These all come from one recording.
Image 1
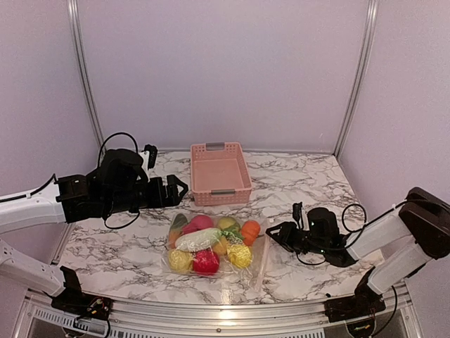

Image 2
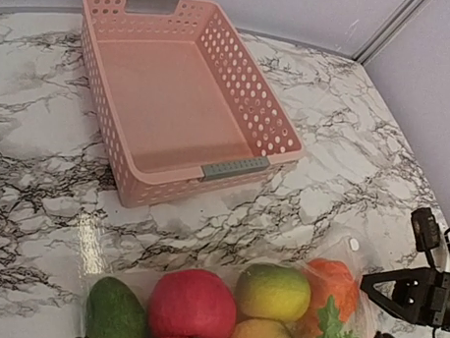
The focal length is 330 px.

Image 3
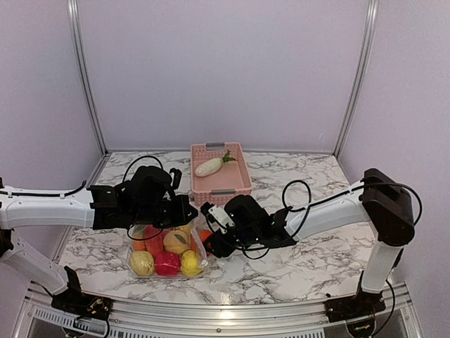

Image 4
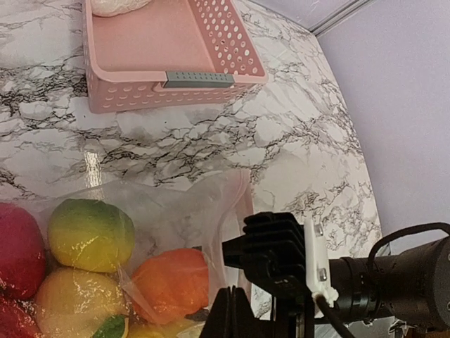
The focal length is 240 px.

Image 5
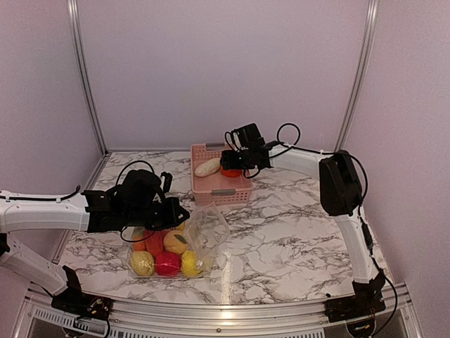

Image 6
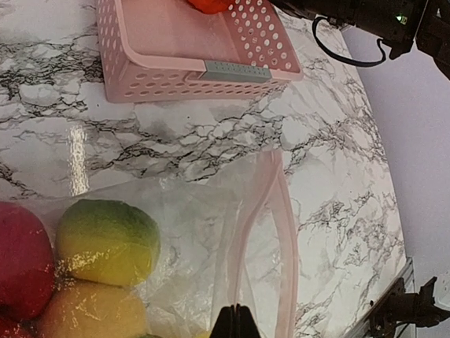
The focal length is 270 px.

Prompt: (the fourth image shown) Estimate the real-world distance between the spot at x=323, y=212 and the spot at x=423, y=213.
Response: Close to 382 millimetres.

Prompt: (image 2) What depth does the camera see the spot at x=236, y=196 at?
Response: 406 millimetres, roughly.

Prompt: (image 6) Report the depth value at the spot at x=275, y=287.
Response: About 285 millimetres from the camera.

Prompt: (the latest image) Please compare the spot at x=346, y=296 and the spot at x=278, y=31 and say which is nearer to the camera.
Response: The spot at x=278, y=31 is in front.

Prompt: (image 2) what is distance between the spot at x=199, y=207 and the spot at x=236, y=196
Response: Close to 53 millimetres.

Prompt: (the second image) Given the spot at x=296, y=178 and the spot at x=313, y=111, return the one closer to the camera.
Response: I'd say the spot at x=296, y=178.

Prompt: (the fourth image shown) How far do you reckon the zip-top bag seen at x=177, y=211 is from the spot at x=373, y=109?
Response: Looks like 641 millimetres.

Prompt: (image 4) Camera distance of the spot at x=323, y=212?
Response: Maybe 414 millimetres.

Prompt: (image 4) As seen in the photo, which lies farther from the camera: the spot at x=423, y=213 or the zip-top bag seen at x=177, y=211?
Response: I'd go with the spot at x=423, y=213.

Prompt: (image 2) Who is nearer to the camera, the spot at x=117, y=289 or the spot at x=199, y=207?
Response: The closer one is the spot at x=117, y=289.

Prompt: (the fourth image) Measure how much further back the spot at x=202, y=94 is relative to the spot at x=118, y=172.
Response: Something like 48 millimetres.

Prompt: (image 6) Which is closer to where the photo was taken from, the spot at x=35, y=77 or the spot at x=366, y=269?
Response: The spot at x=35, y=77, I think.

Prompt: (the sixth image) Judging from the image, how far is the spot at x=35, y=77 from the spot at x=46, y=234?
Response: My estimate is 150 millimetres.

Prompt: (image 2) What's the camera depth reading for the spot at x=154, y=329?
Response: It's about 238 millimetres away.

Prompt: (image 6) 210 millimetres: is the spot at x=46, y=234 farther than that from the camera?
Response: No

